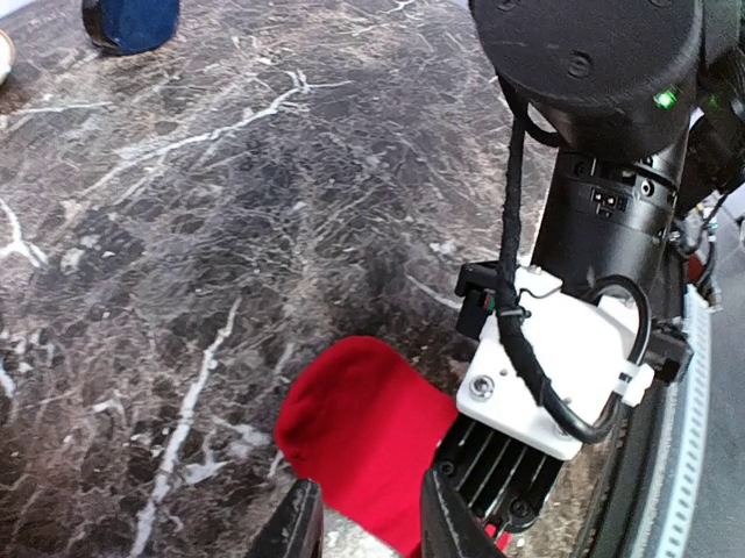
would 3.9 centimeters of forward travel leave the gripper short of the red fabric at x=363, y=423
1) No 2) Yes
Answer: 2
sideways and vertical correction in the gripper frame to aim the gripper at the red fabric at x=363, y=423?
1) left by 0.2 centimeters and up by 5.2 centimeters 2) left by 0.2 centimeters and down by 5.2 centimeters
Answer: 2
